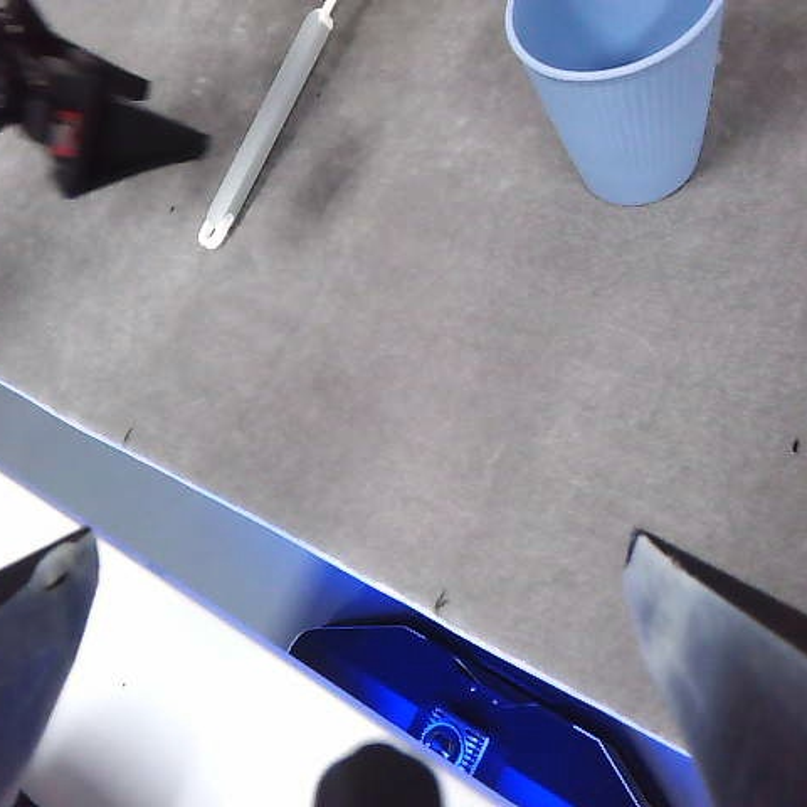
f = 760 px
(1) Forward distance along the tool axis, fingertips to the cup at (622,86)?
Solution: The forward distance from the fingertips along the tool axis to the cup at (622,86) is 18.7 centimeters.
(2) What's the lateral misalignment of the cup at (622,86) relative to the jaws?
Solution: The off-center distance of the cup at (622,86) from the gripper centerline is 9.5 centimeters right.
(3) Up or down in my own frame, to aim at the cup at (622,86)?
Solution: As shown by the wrist cam, the gripper reaches the cup at (622,86) in aim by moving up.
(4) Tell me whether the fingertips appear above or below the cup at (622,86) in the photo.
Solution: In the photo, the fingertips are below the cup at (622,86).
